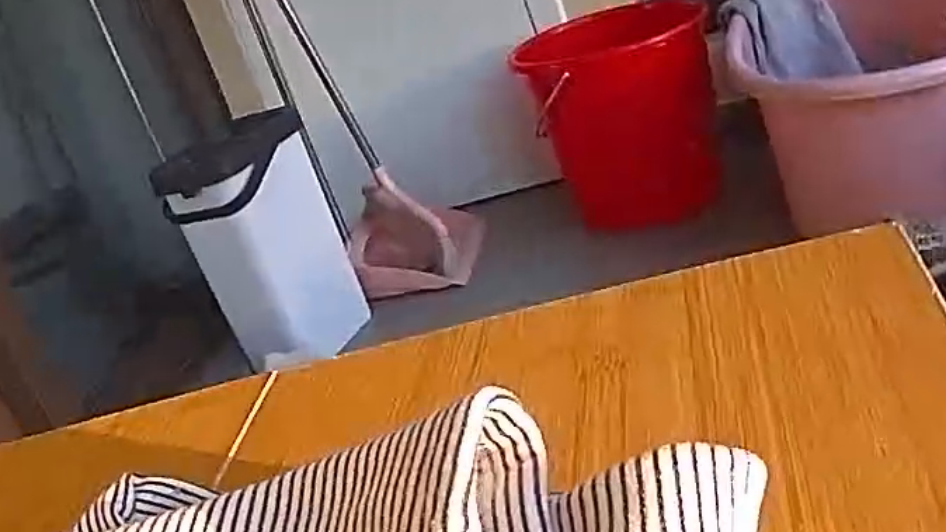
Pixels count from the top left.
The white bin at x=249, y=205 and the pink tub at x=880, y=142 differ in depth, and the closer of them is the pink tub.
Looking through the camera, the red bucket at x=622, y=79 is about 1.56m away.
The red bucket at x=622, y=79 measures 0.29m across.
